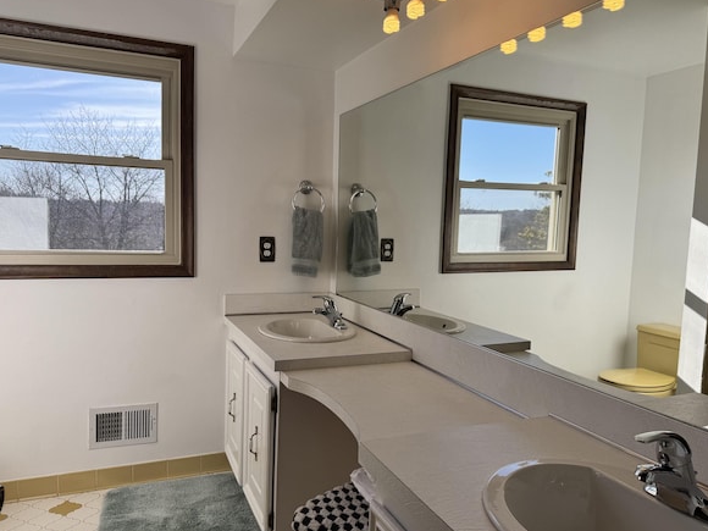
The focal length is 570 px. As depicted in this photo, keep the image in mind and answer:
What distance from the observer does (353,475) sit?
151cm

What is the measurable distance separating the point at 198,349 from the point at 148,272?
45 centimetres

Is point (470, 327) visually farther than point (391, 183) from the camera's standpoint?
No

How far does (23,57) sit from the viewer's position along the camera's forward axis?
2507 mm

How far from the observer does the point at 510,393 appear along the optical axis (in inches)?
62.8

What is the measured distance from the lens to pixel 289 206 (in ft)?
9.67

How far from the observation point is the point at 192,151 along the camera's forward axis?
2749 millimetres

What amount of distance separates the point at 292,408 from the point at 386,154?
45.9 inches

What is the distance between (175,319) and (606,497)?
2.20m

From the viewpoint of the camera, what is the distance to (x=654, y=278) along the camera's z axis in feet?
4.04

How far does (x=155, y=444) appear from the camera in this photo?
280 cm

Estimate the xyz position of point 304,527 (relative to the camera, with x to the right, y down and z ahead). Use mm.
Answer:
(-140, 741, 1587)

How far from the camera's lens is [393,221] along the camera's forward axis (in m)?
2.40

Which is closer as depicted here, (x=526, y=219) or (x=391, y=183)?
(x=526, y=219)

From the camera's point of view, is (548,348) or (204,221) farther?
(204,221)

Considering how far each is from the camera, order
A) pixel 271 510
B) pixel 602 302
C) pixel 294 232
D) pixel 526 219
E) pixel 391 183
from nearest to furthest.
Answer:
pixel 602 302 < pixel 526 219 < pixel 271 510 < pixel 391 183 < pixel 294 232

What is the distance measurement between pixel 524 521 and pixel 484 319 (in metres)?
0.79

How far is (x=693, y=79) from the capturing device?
1132mm

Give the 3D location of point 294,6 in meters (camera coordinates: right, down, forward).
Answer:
(-0.22, -0.95, 2.10)

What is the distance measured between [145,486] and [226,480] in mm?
379

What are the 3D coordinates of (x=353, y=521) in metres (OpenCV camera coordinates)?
(0.00, 0.72, 1.59)

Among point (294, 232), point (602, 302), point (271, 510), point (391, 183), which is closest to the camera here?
point (602, 302)

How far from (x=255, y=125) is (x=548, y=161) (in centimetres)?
169
